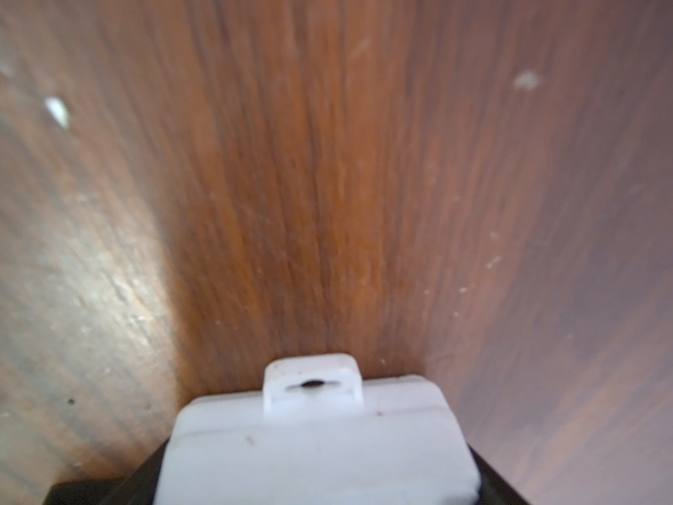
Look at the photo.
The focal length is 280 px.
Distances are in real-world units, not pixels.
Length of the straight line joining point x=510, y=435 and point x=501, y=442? 0.6 centimeters
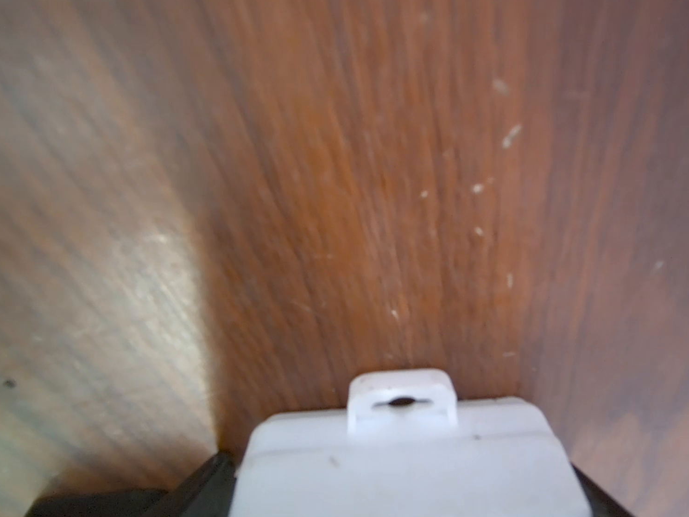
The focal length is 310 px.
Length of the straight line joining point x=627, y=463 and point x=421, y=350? 10.9 centimeters
